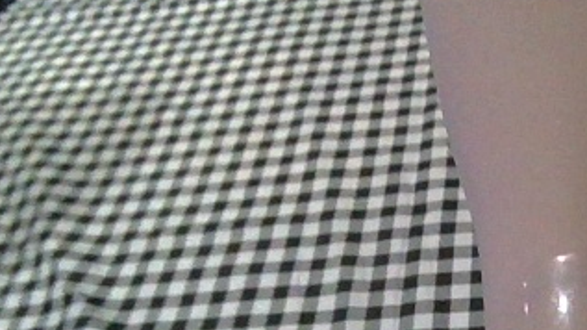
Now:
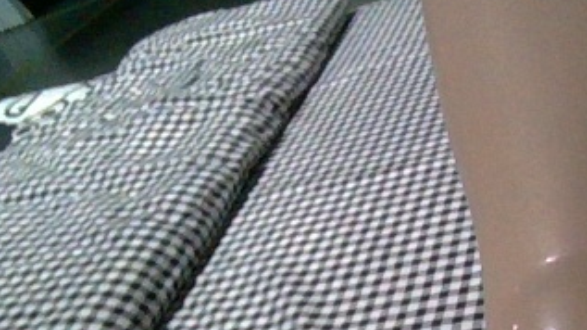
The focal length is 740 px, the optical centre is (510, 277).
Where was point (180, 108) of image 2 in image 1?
out of view
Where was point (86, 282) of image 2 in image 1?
out of view
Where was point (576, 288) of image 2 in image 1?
moved
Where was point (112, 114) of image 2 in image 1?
out of view
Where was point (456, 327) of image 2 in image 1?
[267, 231]
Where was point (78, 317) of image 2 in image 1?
out of view
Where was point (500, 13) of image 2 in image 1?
moved
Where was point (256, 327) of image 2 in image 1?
out of view
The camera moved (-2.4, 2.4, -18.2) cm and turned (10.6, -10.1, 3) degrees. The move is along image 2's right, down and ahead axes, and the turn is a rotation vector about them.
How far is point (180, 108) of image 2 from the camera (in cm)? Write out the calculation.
In image 1: out of view, so can't triangulate
Depth by eye ≈ 128.9 cm
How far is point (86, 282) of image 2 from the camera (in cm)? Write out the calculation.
In image 1: out of view, so can't triangulate
Depth by eye ≈ 90.1 cm
